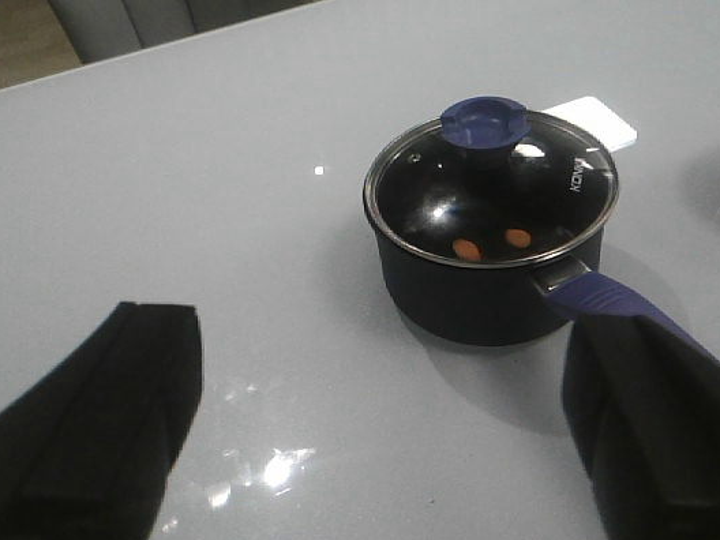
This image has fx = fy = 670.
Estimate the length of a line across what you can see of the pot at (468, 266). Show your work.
True size ~ 16.5 cm
Edges: (450, 107), (545, 333)
Size in pixels = sqrt((545 - 450)**2 + (333 - 107)**2) = 245 px
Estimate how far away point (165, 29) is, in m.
1.39
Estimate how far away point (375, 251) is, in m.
0.55
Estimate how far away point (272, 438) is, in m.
0.43
